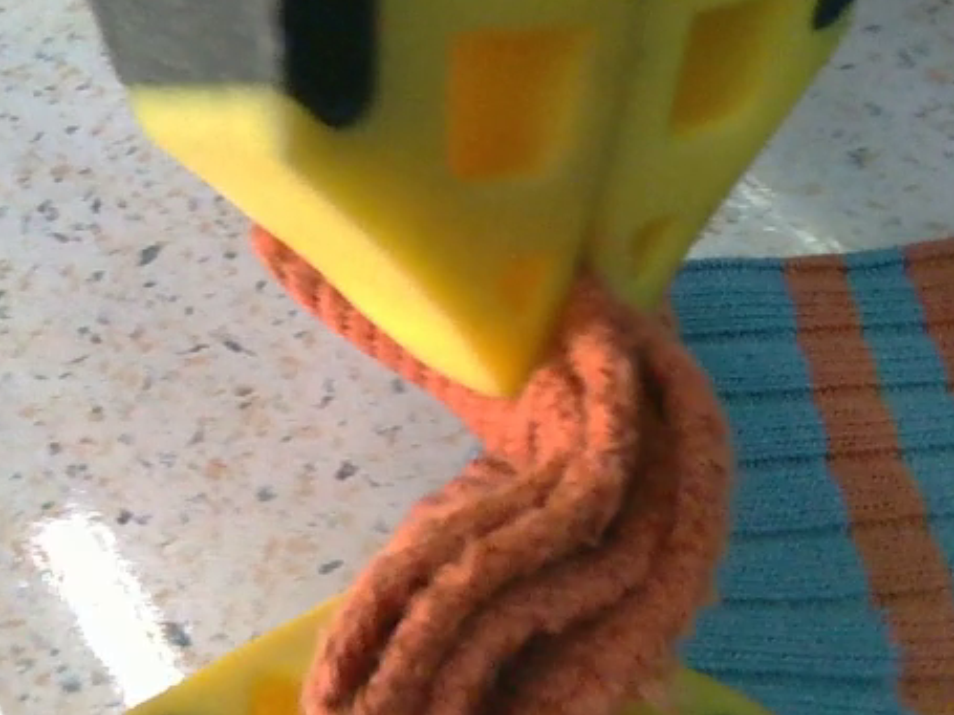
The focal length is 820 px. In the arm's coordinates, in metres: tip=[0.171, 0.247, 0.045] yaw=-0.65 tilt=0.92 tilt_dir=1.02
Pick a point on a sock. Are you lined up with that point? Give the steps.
Sock: pixel (911, 391)
Spot straight below the gripper: (443, 629)
Error right in the picture ≈ 0.067 m
Error up in the picture ≈ 0.034 m
Picture right, in the arm's axes = (cos(yaw), sin(yaw)) = (cos(-0.65), sin(-0.65)) = (0.796, -0.605)
Picture up, in the arm's axes = (-sin(yaw), cos(yaw)) = (0.605, 0.796)
Move = error right · picture right + error up · picture up = 0.067 · (0.796, -0.605) + 0.034 · (0.605, 0.796) = (0.074, -0.013) m
Target = tip + move = (0.171, 0.247) + (0.074, -0.013) = (0.245, 0.234) m
Length of the move = √(0.074² + (-0.013)²) = 0.075 m
Lined up (within 0.02 m)? 0.075 ≥ 0.02, so no
